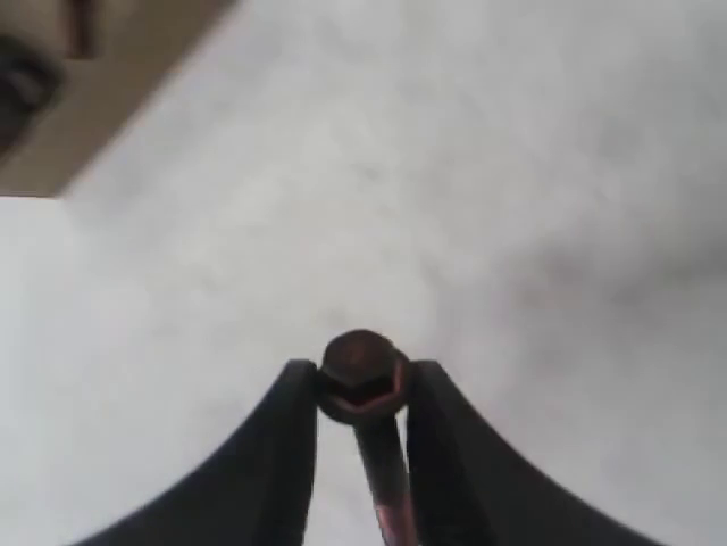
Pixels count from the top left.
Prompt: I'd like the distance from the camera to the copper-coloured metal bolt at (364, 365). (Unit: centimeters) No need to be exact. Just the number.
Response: 11

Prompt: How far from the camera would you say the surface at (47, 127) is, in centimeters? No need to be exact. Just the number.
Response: 23

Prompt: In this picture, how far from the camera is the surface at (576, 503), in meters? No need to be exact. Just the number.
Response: 0.07

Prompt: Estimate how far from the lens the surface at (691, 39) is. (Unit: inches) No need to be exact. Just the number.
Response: 6

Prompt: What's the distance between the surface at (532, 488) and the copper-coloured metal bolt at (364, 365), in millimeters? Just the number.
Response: 46

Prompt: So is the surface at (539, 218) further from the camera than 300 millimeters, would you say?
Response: no

